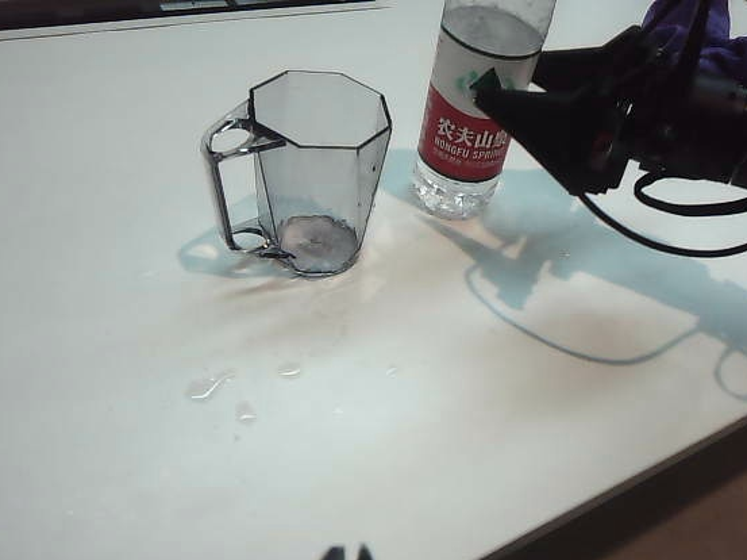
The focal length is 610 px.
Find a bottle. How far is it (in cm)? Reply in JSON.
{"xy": [462, 134], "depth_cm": 41.0}
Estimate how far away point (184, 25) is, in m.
0.586
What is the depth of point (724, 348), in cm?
42.0
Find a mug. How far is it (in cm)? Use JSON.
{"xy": [316, 162], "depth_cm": 33.2}
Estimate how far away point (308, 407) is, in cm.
34.1
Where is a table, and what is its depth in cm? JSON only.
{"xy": [370, 447], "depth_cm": 33.1}
